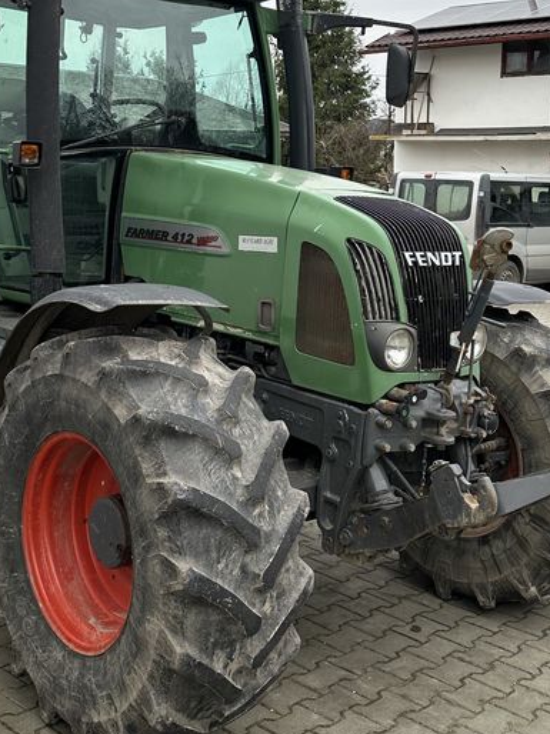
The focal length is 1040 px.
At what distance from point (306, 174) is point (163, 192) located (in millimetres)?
543

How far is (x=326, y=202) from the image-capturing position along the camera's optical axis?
3.44 metres

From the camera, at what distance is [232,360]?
3.74m

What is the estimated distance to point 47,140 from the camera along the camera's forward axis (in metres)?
3.56

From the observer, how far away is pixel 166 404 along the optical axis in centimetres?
288

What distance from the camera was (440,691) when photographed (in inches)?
146

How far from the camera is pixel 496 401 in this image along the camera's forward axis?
413 cm

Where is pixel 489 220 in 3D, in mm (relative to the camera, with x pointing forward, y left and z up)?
(14677, -3049, 2086)

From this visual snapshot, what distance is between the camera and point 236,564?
110 inches

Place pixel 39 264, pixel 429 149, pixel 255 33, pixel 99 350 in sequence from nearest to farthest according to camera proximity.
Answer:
pixel 99 350 → pixel 39 264 → pixel 255 33 → pixel 429 149

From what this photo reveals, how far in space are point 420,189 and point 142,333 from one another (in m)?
12.7

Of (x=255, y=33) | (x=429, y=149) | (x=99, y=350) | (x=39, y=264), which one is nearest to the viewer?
(x=99, y=350)

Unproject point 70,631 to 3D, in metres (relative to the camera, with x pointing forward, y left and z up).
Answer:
(3.33, 0.63, -0.81)

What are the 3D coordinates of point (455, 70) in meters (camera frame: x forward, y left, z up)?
(22.86, -4.06, 6.67)

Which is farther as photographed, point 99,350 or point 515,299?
point 515,299

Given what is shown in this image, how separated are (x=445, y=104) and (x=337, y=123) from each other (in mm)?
14473

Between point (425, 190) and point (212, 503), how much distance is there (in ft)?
42.9

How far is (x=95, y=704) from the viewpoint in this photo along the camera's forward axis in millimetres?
3069

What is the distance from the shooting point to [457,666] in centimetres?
391

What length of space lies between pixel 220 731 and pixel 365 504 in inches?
32.5

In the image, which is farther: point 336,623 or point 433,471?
point 336,623

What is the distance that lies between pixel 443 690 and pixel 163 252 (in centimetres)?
182

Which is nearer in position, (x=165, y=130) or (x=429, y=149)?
(x=165, y=130)
